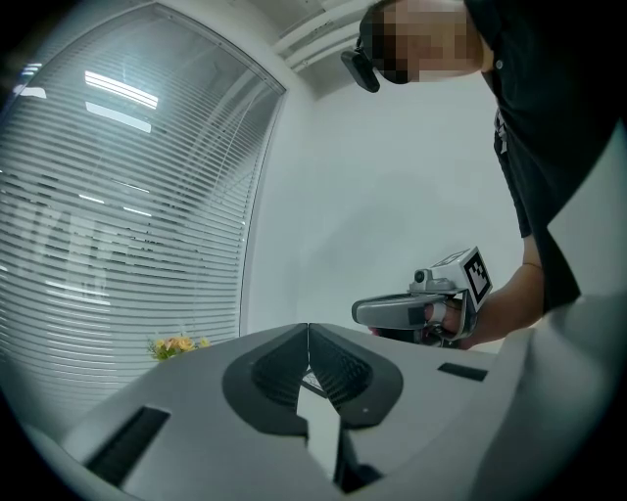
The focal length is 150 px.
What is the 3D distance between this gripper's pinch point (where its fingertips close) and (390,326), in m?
0.08

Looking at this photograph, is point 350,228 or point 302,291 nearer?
point 350,228

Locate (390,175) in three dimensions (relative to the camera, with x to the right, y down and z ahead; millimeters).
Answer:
(351, -341, 581)

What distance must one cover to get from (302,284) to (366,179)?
0.61m

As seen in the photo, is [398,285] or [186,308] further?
[398,285]

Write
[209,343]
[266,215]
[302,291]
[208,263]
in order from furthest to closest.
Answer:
[302,291] > [266,215] > [208,263] > [209,343]

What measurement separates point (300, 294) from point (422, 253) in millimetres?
591

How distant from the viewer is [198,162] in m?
0.40

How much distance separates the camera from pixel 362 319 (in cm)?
14.6

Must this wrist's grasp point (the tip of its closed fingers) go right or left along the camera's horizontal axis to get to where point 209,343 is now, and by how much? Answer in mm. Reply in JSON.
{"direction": "left", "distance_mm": 312}

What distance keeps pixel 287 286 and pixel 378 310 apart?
611mm

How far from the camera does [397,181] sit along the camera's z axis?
0.56 meters

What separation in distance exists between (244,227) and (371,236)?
1.719ft

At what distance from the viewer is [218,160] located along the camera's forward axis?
460 mm

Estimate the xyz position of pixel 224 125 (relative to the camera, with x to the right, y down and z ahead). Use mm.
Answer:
(-371, -530, 455)

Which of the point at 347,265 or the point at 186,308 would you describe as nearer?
the point at 186,308

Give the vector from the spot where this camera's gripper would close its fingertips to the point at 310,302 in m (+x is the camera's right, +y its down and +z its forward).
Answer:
(-0.021, 0.207, 0.603)

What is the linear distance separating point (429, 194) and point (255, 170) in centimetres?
74.7

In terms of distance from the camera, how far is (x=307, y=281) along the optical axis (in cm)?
74.2

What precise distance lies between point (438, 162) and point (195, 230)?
0.98 meters

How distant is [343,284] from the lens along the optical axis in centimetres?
63.4

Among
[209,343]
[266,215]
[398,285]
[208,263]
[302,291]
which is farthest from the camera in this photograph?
[302,291]

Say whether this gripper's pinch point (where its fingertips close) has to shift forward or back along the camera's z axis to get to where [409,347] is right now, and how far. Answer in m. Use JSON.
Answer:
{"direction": "back", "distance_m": 0.051}

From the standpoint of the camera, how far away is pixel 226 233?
500 millimetres

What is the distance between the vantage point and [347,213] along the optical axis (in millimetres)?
674

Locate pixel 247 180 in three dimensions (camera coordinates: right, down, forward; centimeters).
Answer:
(-28.0, -30.2, 56.7)

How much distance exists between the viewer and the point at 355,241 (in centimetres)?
63.2
